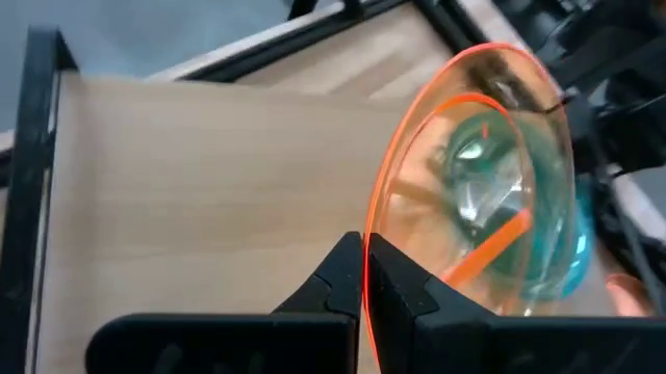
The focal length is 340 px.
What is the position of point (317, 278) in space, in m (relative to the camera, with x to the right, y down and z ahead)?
(-0.004, 0.019, 0.072)

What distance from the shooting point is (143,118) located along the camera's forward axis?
0.645 ft

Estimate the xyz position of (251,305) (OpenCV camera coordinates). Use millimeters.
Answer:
(-47, 65, 186)

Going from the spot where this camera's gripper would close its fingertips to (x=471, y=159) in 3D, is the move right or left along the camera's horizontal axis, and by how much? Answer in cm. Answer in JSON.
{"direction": "right", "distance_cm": 5.8}

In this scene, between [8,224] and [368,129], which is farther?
[368,129]

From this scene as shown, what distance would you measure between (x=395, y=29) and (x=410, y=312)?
52.8cm

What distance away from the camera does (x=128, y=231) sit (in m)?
0.17

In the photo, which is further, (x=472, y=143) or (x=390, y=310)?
(x=472, y=143)

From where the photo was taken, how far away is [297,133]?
0.23 m

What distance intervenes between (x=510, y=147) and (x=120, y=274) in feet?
0.69

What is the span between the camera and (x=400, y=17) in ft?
1.71

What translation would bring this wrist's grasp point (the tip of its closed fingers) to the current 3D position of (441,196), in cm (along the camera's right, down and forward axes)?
(4.0, -1.6, 4.9)

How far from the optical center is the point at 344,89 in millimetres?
442

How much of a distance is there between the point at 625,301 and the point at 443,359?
64.3cm

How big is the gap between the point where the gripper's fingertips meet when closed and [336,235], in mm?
109

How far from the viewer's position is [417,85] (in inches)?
19.45

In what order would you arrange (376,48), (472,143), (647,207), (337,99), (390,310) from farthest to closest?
(647,207), (376,48), (337,99), (472,143), (390,310)

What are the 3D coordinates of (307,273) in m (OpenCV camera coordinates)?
(-0.017, 0.051, 0.203)

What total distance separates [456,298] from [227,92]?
201mm

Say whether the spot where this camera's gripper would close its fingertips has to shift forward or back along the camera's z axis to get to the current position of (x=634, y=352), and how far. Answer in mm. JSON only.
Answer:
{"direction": "back", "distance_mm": 73}

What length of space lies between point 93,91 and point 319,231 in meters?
0.15

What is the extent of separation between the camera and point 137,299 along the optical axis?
16.7 centimetres

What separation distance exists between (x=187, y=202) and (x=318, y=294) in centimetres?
14.9

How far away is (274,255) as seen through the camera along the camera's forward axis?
199 mm

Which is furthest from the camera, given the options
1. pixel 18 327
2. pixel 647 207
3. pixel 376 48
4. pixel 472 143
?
pixel 647 207

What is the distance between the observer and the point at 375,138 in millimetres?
251

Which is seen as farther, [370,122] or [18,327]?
[370,122]
